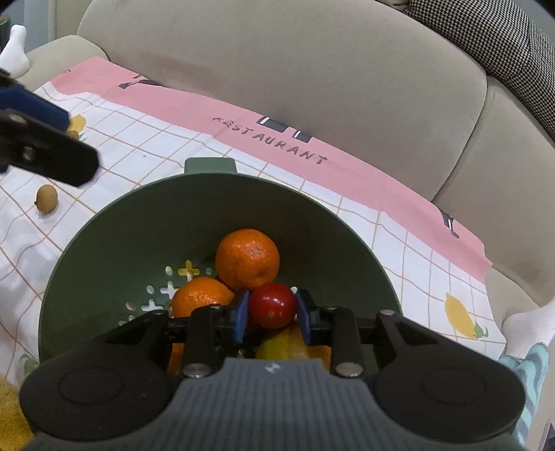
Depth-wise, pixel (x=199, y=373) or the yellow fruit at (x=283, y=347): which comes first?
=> pixel (x=199, y=373)
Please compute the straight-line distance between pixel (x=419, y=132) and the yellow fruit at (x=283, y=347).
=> ~14.5 inches
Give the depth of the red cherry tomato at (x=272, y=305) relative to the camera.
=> ~5.1 inches
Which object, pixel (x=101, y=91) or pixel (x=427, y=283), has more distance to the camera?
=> pixel (x=101, y=91)
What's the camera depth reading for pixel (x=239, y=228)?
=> ~7.1 inches
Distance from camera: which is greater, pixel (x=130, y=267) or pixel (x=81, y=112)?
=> pixel (x=81, y=112)
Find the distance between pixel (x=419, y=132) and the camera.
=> ~13.1 inches
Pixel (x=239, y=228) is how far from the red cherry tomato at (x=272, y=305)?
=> ~2.7 inches
